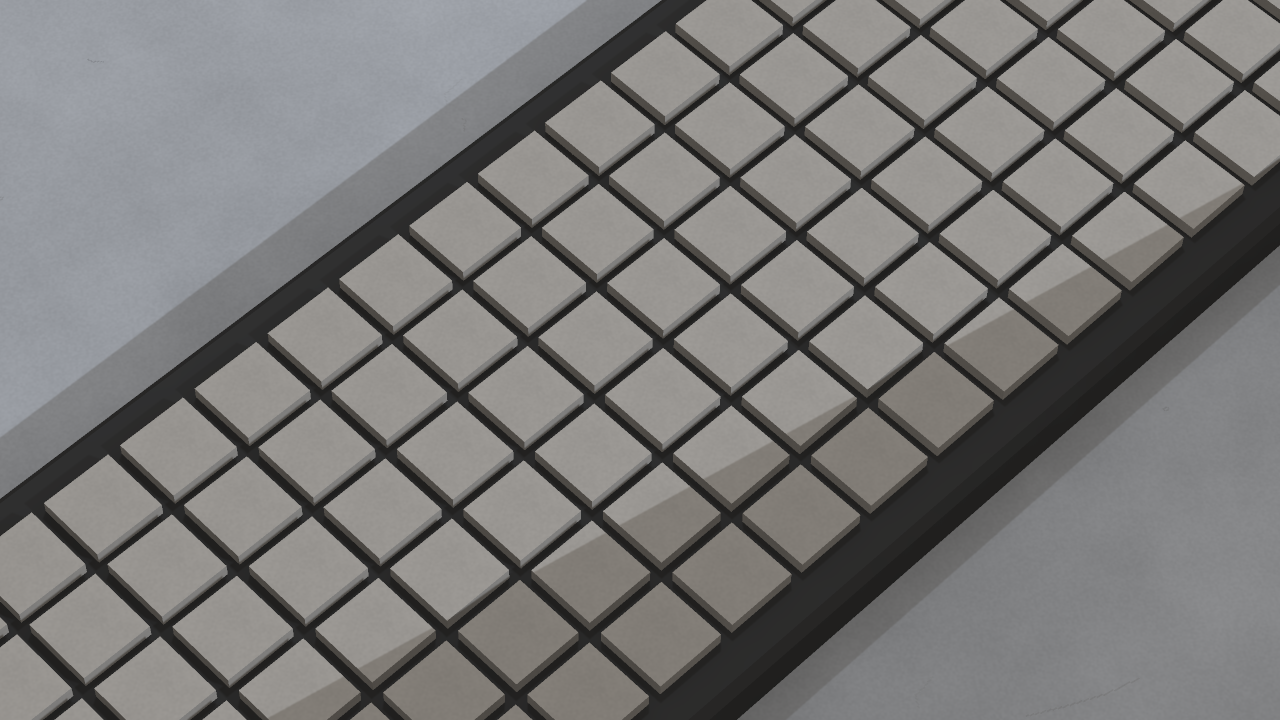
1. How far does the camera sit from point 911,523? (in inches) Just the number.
27.8
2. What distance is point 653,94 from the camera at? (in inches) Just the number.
30.0
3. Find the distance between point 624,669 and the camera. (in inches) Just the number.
27.1
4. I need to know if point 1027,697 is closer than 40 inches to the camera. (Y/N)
Y
